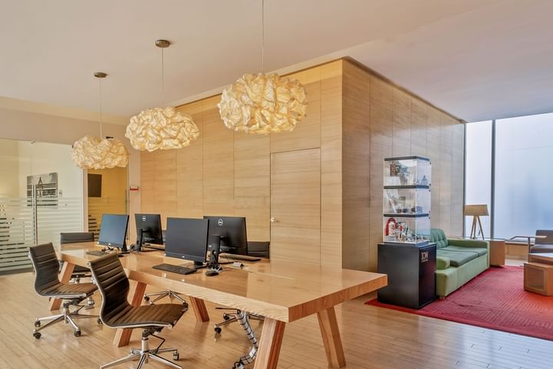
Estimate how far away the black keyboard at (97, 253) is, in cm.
449.2
